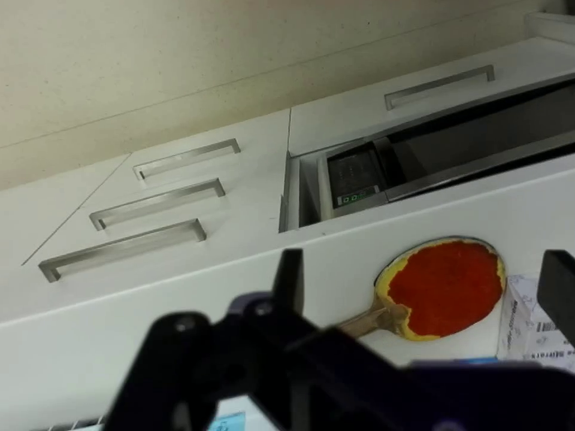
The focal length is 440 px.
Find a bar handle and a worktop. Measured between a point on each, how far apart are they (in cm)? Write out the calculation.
Bar handle: at (123, 243), depth: about 62.1 cm
Worktop: at (71, 352), depth: about 55.6 cm
Difference in the image plane: about 13.8 cm
Depth difference = 62.1 - 55.6 = 6.5 cm
Straight-line distance = sqrt(difference in the image plane^2 + depth difference^2) = sqrt(13.8^2 + 6.5^2) = 15.3 cm
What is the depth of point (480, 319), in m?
0.576
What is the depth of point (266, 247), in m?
0.517
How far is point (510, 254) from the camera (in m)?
0.540
